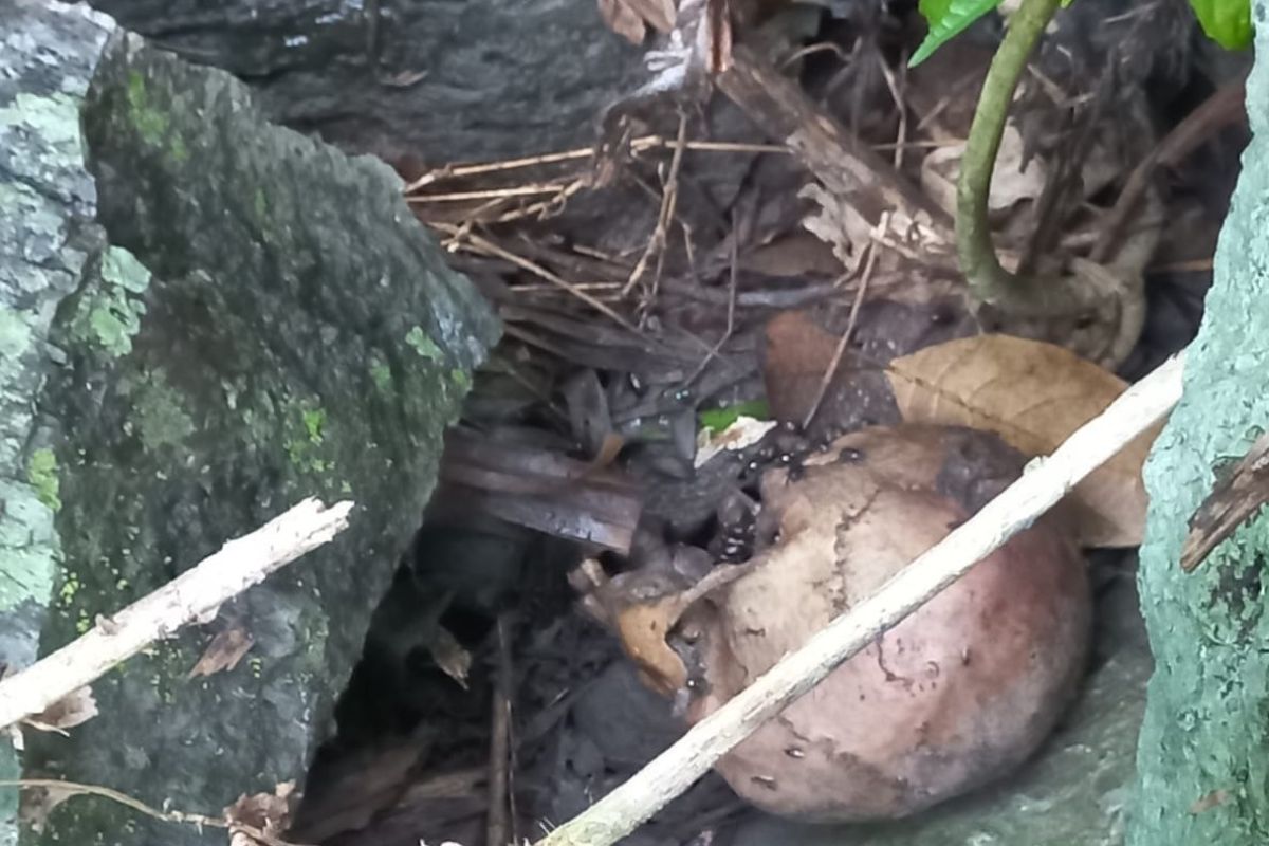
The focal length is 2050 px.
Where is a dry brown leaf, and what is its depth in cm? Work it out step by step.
Pixel: (1030, 417)
Endpoints: (926, 348), (1144, 495)
Size in pixels = sqrt((1144 - 926)^2 + (495 - 348)^2) = 263 px
Real size ≈ 11.1 cm
Depth = focal length * real size / size in pixels = 2050 * 11.1 / 263 = 86.5 cm
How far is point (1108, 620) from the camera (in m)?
0.834
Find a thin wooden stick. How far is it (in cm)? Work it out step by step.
Pixel: (845, 334)
Endpoints: (807, 427), (888, 212)
Size in pixels = sqrt((888 - 807)^2 + (427 - 212)^2) = 230 px
Real size ≈ 10.4 cm
Depth = focal length * real size / size in pixels = 2050 * 10.4 / 230 = 92.7 cm
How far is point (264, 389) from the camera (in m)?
0.765
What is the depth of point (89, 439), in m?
0.710
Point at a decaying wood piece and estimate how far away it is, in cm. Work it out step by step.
Pixel: (827, 146)
Endpoints: (731, 68), (950, 242)
Size in pixels = sqrt((950 - 731)^2 + (242 - 68)^2) = 280 px
Real size ≈ 12.5 cm
Depth = focal length * real size / size in pixels = 2050 * 12.5 / 280 = 91.5 cm
